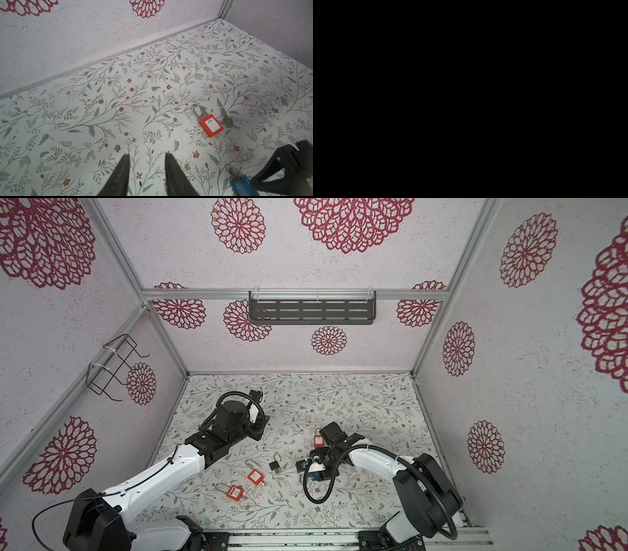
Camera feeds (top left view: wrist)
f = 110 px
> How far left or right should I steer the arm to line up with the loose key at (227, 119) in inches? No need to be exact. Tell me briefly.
From here, 9 in right.
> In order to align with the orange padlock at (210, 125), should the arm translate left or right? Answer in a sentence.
The answer is right.
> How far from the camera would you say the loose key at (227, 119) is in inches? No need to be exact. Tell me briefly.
Close to 12 in.
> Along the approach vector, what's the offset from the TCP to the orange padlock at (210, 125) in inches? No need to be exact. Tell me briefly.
About 6 in.
